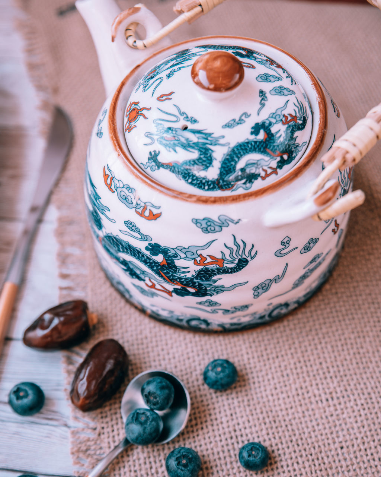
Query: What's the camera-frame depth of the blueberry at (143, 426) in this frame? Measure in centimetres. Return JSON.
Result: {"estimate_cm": 27.9}
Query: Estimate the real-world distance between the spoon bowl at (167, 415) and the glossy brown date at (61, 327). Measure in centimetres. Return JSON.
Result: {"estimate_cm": 6.5}
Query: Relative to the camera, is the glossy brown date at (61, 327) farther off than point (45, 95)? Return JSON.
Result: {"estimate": false}
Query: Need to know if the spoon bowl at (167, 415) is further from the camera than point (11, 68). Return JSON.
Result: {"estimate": false}
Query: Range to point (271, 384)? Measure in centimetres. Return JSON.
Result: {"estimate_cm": 30.2}
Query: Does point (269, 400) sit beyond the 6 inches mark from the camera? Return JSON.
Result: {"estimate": true}
